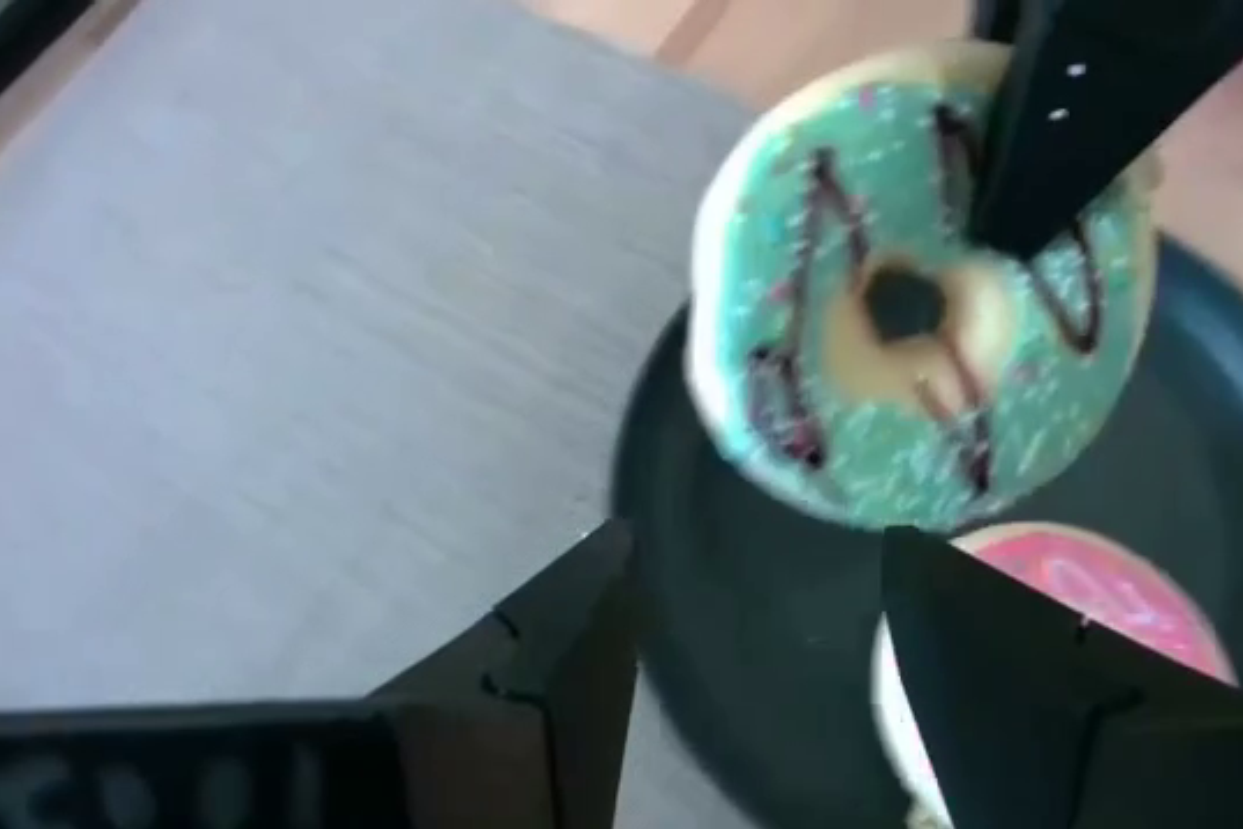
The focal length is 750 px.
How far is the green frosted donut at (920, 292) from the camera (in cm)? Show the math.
Actual span ≈ 7.5 cm
Opposite edges: (745, 140), (1077, 456)
Span in the image = √((1077 − 745)² + (456 − 140)²) = 458 px
Depth = focal length × actual span ÷ span in the image = 750 × 7.5 ÷ 458 = 12.3 cm
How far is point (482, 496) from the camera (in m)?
0.236
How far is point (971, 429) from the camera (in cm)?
12.2
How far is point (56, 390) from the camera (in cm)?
26.2
